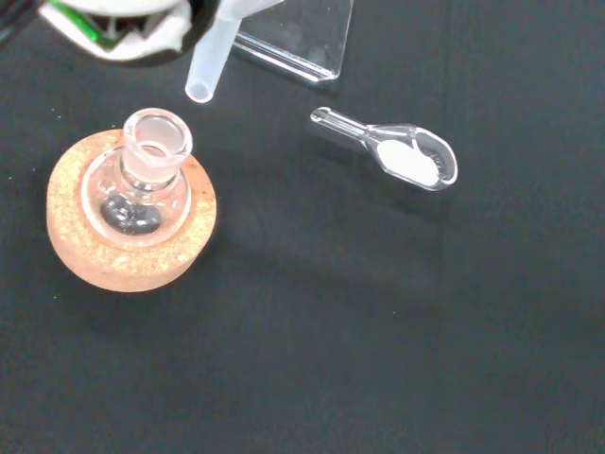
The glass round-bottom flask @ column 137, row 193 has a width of 4.7 cm.
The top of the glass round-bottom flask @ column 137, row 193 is 9.1 cm above the tabletop.
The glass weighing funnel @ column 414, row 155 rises 2.2 cm from the tabletop.
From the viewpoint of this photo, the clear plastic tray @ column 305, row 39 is 40.4 cm away.
